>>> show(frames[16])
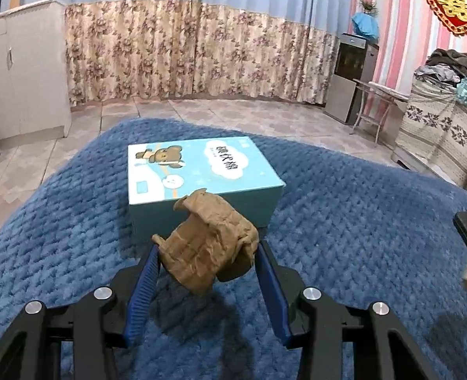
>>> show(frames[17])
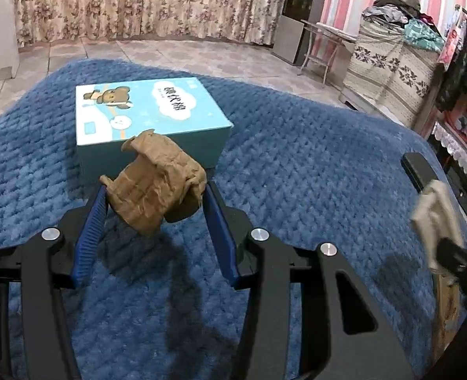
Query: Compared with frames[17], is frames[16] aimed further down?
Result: no
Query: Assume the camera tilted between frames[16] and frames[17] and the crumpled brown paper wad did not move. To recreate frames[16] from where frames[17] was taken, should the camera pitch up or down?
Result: up
